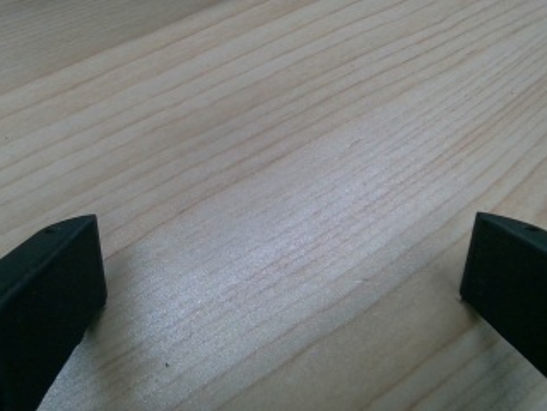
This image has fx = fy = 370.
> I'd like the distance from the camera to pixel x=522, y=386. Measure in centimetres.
7.8
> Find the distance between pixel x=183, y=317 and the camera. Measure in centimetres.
8.4
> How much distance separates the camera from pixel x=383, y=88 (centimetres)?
12.2
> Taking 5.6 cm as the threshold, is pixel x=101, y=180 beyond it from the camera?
yes
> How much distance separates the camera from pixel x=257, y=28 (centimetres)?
13.1
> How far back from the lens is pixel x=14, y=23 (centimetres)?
12.3
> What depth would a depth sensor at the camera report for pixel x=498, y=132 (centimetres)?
11.7
